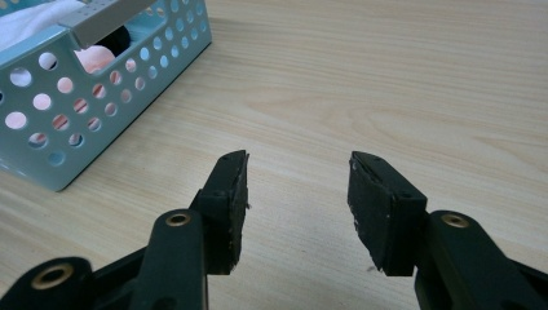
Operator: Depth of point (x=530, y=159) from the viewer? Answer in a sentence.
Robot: Point (x=530, y=159) appears at a camera distance of 170 millimetres.
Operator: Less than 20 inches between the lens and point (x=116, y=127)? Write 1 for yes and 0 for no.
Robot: 1
